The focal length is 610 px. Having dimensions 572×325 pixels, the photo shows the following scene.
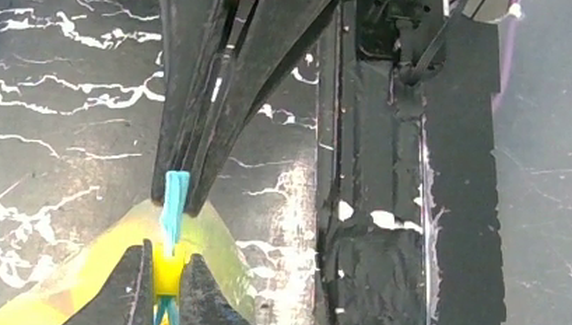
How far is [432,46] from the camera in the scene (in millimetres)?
483

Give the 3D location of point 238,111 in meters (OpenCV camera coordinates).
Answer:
(-0.012, -0.012, 0.147)

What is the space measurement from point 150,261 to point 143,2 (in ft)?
1.271

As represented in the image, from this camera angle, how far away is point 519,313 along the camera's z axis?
1.477 feet

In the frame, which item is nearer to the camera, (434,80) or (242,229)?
(242,229)

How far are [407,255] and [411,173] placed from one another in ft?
0.209

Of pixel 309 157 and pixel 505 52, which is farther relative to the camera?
pixel 505 52

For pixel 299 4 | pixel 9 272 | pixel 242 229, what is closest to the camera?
pixel 299 4

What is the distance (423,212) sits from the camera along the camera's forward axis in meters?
0.465

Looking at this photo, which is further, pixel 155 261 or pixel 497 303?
pixel 497 303

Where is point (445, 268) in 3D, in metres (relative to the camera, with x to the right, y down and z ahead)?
(0.110, 0.075, 0.449)

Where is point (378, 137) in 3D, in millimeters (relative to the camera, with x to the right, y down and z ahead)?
(68, -18, 479)

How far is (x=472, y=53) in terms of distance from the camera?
522mm

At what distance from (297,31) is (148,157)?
1.026ft

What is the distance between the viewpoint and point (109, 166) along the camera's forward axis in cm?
42.4

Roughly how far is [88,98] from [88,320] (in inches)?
14.61

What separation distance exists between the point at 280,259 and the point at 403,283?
88 mm

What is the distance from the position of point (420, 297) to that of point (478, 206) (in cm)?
8.4

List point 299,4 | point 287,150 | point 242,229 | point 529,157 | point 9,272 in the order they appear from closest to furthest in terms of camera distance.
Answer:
point 299,4 → point 9,272 → point 242,229 → point 287,150 → point 529,157

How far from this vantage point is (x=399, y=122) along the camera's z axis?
487mm

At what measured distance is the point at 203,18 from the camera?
137mm

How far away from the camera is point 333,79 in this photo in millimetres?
489

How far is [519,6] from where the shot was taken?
1.800 feet
